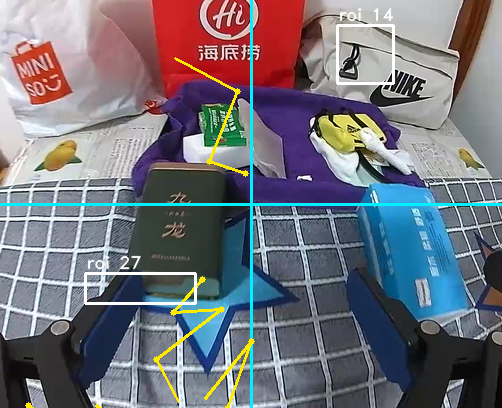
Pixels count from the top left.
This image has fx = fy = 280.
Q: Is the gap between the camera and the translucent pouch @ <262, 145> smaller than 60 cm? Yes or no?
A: Yes
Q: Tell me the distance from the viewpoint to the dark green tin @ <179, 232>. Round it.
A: About 23 cm
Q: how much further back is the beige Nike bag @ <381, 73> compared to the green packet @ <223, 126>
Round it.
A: About 6 cm
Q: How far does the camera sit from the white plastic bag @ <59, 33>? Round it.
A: About 24 cm
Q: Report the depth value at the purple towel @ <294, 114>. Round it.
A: About 43 cm
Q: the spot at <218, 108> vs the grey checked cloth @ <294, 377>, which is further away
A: The spot at <218, 108>
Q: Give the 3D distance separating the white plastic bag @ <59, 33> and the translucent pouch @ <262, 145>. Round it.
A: About 31 cm
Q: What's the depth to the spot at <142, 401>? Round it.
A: About 18 cm
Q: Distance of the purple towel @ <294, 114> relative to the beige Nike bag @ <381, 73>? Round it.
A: About 18 cm
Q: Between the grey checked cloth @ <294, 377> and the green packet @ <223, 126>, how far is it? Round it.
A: About 30 cm
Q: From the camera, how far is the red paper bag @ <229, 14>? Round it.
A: About 34 cm
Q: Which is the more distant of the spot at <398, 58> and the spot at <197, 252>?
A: The spot at <398, 58>
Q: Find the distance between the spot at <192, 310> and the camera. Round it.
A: About 25 cm
